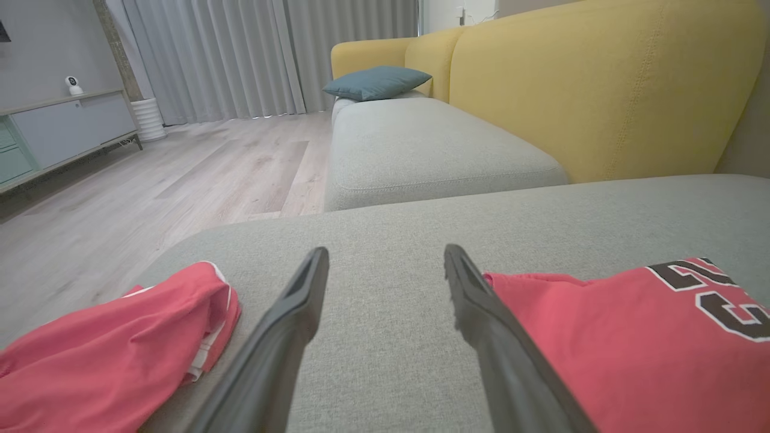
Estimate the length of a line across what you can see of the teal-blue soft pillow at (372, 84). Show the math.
Actual size ≈ 54.6 cm
Edge pixels: (331, 94), (423, 72)
Size in the image = √((423 - 331)² + (94 - 72)²) = 95 px
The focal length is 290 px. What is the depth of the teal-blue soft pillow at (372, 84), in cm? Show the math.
Distance from the camera = focal length × actual size / size in the image = 290 × 54.6 / 95 = 166.7 cm
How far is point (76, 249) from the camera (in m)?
1.117
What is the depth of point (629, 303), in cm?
19.7
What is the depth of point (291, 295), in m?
0.083
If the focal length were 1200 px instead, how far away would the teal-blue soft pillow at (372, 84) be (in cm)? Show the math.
Distance from the camera = focal length × actual size / size in the image = 1200 × 54.6 / 95 = 689.7 cm
